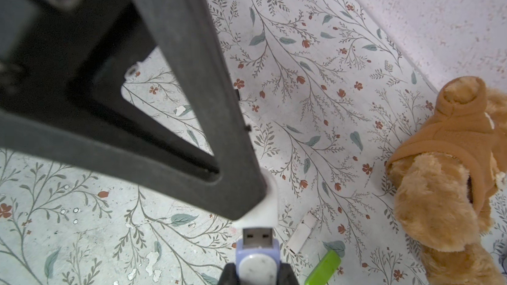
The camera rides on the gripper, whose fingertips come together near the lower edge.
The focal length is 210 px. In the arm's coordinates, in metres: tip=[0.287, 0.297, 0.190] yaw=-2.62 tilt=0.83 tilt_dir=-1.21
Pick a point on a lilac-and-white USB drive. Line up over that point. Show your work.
Lilac-and-white USB drive: pixel (257, 281)
Where the gripper would land: (258, 276)
Error right in the image ≈ -0.002 m
Error up in the image ≈ 0.000 m
Image right, in the arm's axes = (cos(yaw), sin(yaw)) = (cos(-2.62), sin(-2.62)) = (-0.867, -0.498)
Image up, in the arm's axes = (-sin(yaw), cos(yaw)) = (0.498, -0.867)
Move = error right × image right + error up × image up = -0.002 × (-0.867, -0.498) + 0.000 × (0.498, -0.867) = (0.002, 0.001) m
Target = tip + move = (0.287, 0.297) + (0.002, 0.001) = (0.289, 0.298) m
Distance to move = √(0.002² + 0.001²) = 0.002 m
Lined up before moving (within 0.02 m)? 0.002 < 0.02, so yes
